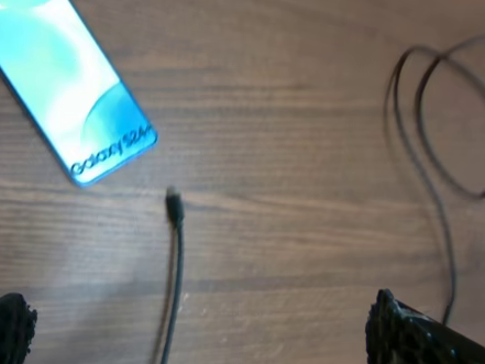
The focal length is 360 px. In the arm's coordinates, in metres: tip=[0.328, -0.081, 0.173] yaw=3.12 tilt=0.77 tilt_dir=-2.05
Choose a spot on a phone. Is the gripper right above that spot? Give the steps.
Phone: pixel (63, 78)
Where the gripper would land: (102, 282)
Gap right in the picture ≈ -0.041 m
Gap up in the picture ≈ 0.149 m
Picture right, in the arm's axes = (cos(yaw), sin(yaw)) = (cos(3.12), sin(3.12)) = (-1.000, 0.022)
Picture up, in the arm's axes = (-sin(yaw), cos(yaw)) = (-0.022, -1.000)
Move = gap right × picture right + gap up × picture up = -0.041 × (-1.000, 0.022) + 0.149 × (-0.022, -1.000) = (0.038, -0.150) m
New position = tip + move = (0.328, -0.081) + (0.038, -0.150) = (0.366, -0.231) m
Distance to move = √(0.038² + (-0.150)²) = 0.155 m
Lined up (within 0.02 m)? 0.155 ≥ 0.02, so no
